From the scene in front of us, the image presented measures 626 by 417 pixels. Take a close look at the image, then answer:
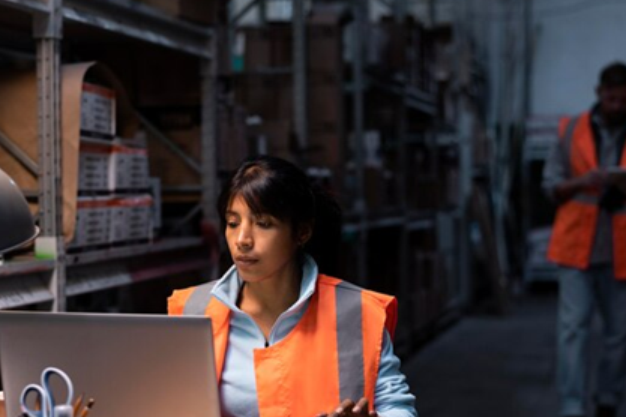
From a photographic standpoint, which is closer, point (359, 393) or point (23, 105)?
point (359, 393)

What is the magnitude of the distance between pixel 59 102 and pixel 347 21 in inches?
157

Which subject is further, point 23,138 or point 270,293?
point 23,138

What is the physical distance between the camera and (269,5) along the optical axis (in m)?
10.9

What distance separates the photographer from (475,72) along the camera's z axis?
12.7m

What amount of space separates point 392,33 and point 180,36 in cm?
409

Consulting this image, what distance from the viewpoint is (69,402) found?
1958 millimetres

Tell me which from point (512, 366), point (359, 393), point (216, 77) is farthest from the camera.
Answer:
point (512, 366)

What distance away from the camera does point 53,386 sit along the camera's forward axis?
2.04 metres

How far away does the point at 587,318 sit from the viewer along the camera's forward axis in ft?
18.6

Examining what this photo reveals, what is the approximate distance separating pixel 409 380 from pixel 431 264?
2252 millimetres

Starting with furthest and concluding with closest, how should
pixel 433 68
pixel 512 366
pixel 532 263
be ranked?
pixel 532 263 → pixel 433 68 → pixel 512 366

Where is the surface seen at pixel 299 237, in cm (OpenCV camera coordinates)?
(-3, 6, 263)

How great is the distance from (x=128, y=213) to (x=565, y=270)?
2.27 metres

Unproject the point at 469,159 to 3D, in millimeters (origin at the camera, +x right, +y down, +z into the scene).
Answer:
(1387, -433, 11183)

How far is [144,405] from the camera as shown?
2052 millimetres

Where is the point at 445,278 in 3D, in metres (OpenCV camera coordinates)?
(1.08, 0.57, 10.23)

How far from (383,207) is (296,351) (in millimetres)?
5845

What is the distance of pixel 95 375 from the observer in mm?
2050

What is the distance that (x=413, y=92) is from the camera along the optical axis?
30.1 ft

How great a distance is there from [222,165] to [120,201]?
0.93 metres

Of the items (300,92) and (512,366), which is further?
(512,366)

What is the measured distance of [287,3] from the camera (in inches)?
428
